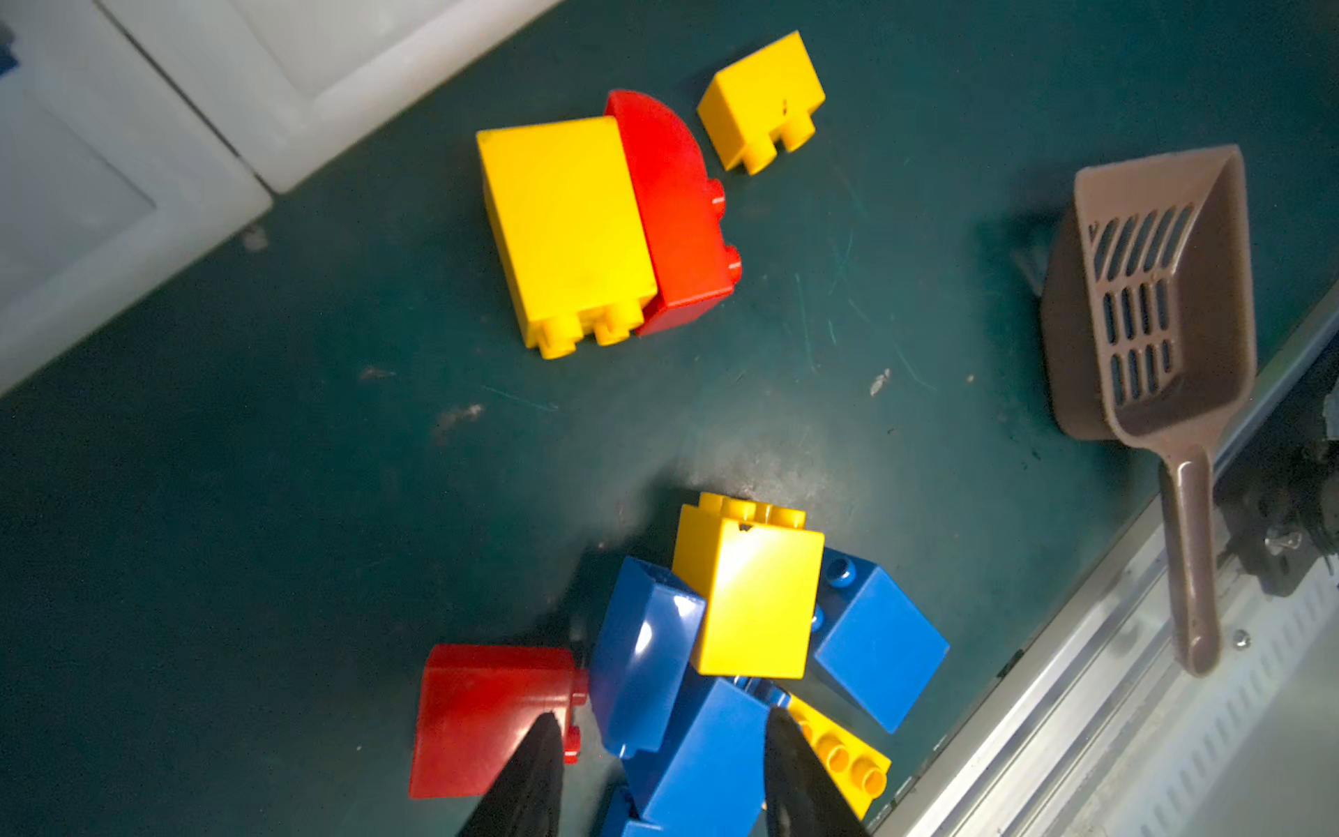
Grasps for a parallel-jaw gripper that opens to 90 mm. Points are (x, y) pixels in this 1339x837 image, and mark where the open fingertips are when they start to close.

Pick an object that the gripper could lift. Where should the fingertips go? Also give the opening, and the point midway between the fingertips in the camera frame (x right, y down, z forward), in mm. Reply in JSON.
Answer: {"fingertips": [[462, 281], [727, 213]], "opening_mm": 79, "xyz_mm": [-16, -54, 132]}

